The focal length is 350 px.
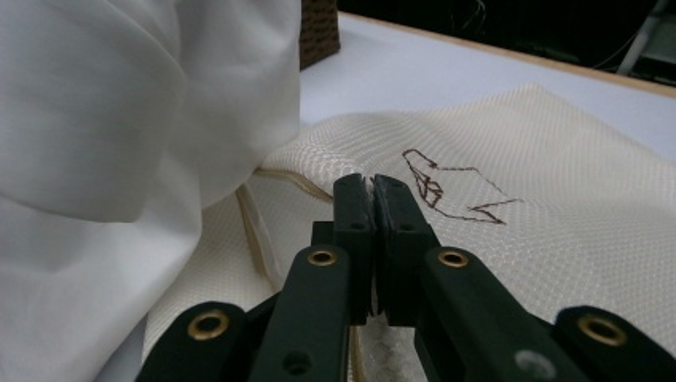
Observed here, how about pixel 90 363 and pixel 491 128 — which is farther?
pixel 491 128

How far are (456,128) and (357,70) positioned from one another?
16.2 cm

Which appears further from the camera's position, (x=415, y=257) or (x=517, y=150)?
(x=517, y=150)

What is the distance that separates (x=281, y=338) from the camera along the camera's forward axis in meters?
0.050

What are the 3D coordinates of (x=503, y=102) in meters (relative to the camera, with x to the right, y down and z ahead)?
(0.158, -0.084, 0.329)

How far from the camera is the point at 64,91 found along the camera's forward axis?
0.318 ft

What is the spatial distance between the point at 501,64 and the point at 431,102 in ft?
0.406

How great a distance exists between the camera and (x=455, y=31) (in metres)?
1.701

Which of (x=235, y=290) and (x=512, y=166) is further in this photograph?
(x=512, y=166)

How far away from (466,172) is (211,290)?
0.192 metres

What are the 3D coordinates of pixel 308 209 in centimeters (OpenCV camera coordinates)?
(-1.8, 1.2, 21.7)

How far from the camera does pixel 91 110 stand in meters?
0.102

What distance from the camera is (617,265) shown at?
200 millimetres

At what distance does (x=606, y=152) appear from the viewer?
265 millimetres

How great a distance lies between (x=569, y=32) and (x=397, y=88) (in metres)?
1.701

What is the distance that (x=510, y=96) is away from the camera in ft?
1.096

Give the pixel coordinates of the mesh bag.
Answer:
(542, 237)

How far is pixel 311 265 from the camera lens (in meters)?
0.068
